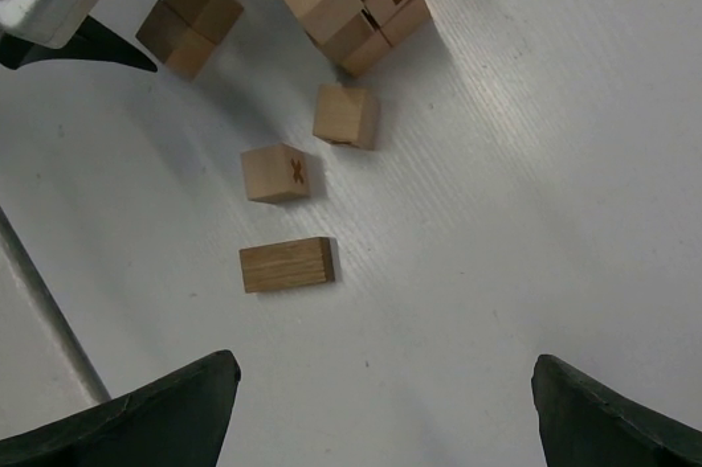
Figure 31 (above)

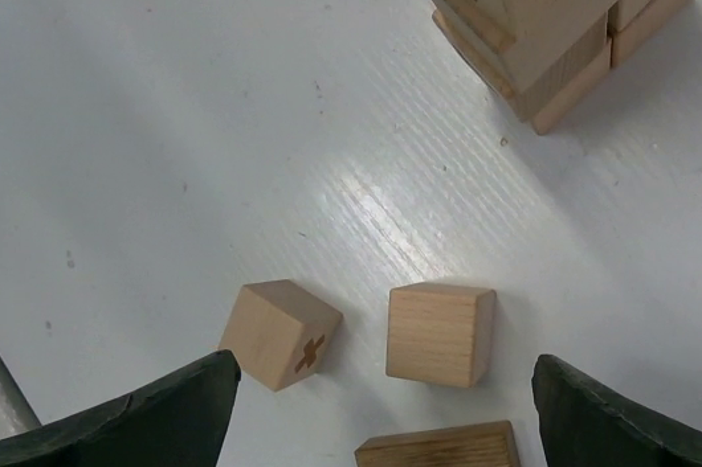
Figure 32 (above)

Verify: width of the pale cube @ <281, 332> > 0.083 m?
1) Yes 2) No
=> 2
